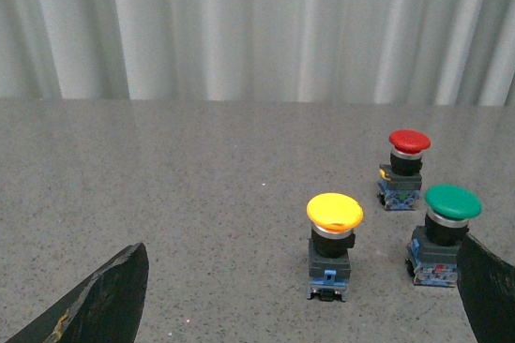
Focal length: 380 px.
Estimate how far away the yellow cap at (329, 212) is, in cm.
26.3
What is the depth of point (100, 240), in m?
0.339
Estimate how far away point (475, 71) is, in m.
0.662
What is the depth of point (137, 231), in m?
0.352
